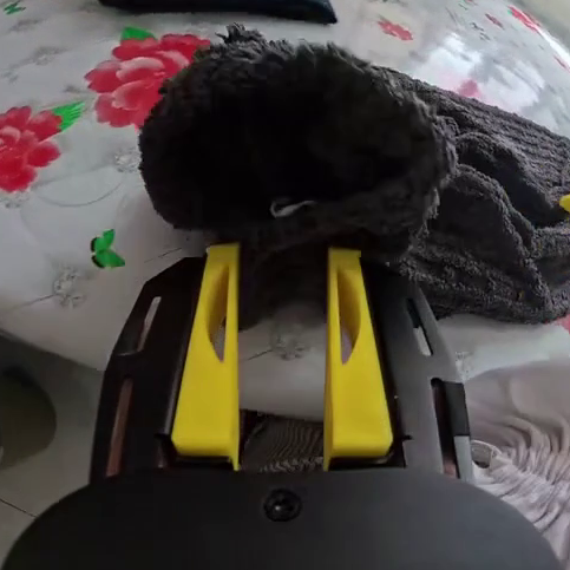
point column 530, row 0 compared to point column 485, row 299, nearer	point column 485, row 299
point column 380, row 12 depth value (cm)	60.4
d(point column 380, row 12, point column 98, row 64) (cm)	65.8
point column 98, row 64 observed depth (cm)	35.4
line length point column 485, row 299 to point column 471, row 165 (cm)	20.0
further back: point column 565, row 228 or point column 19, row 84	point column 565, row 228
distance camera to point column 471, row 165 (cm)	41.2
